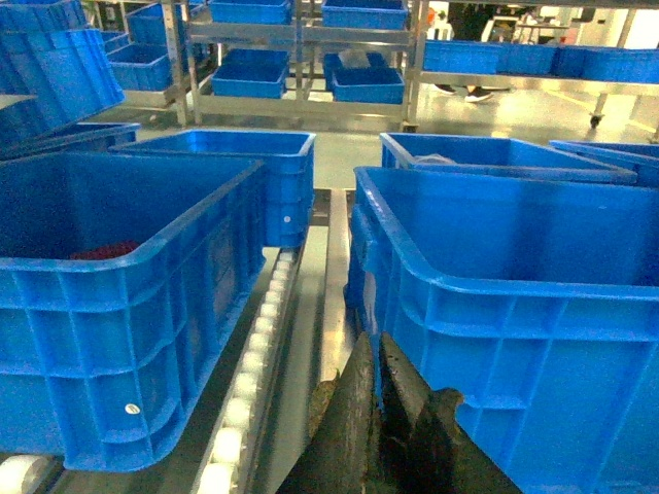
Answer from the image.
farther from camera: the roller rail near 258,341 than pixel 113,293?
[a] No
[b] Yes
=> [b]
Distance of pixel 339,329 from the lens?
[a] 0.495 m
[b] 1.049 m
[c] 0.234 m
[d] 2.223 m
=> [a]
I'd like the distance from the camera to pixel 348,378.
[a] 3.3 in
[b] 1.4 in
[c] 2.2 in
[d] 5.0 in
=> [a]
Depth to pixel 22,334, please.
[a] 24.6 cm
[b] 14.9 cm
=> [a]
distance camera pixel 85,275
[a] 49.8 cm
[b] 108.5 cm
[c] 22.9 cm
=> [c]
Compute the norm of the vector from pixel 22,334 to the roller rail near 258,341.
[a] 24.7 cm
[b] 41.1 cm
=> [a]
